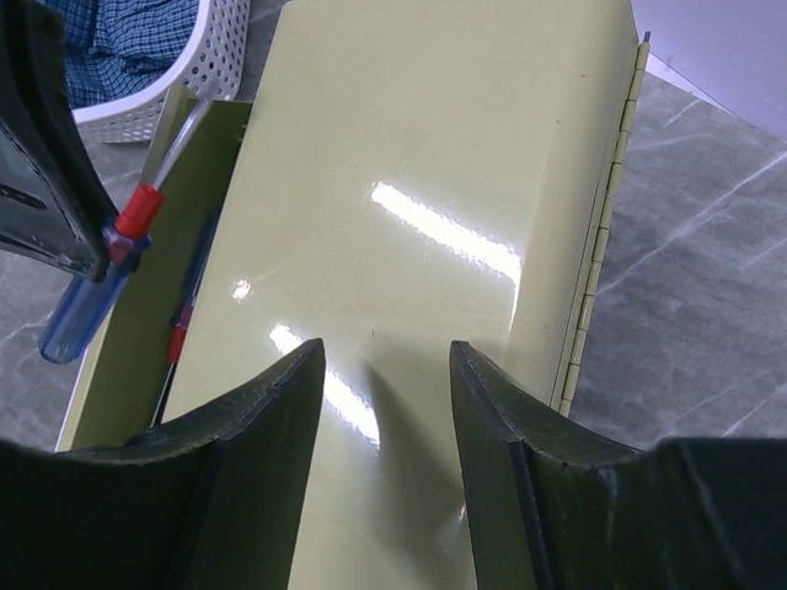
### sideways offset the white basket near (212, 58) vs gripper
left 15 cm

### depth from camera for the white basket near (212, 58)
38 cm

